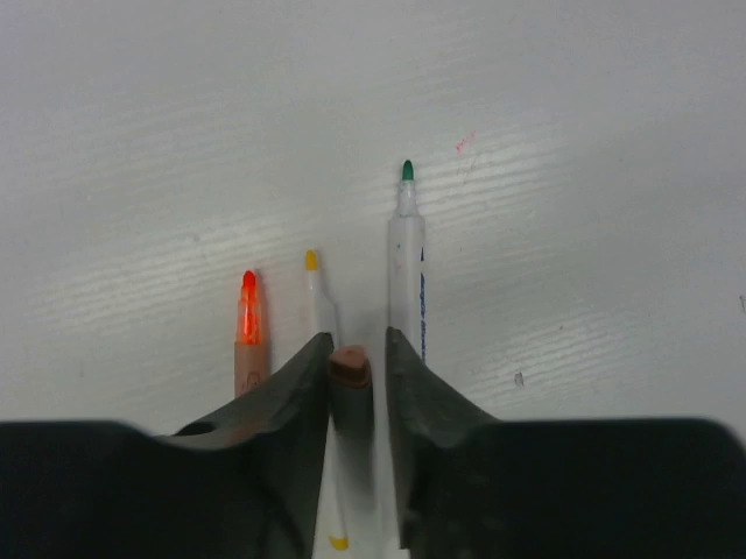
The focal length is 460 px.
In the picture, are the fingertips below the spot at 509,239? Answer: yes
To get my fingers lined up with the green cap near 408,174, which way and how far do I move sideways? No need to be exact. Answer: right: 2 centimetres
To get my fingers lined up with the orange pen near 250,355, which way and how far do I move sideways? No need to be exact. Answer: left: 4 centimetres
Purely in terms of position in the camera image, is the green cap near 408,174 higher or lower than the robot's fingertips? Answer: higher
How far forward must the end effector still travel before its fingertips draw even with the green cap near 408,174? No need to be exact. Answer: approx. 5 centimetres
